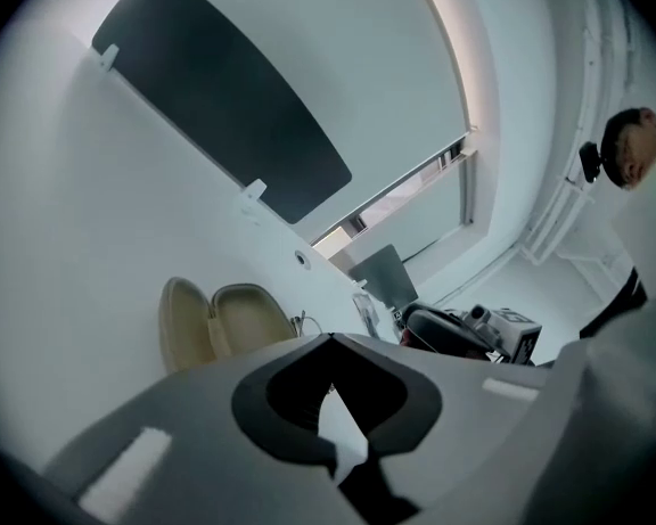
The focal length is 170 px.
Give a pixel on the case, and its distance along the optical axis in mm.
Answer:
(216, 322), 170 millimetres
